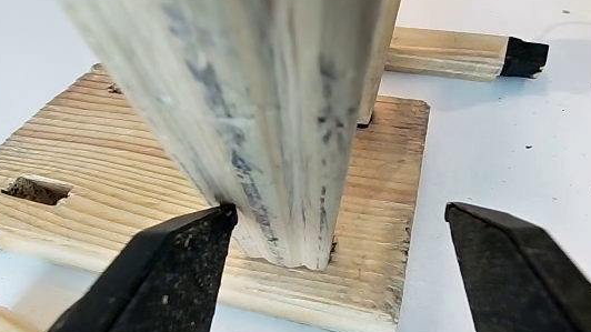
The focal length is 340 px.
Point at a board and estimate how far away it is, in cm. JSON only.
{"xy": [88, 148], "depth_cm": 17.7}
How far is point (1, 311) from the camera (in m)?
0.142
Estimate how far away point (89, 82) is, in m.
0.219
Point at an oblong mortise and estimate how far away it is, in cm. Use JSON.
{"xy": [43, 191], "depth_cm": 16.7}
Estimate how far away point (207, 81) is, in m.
0.061
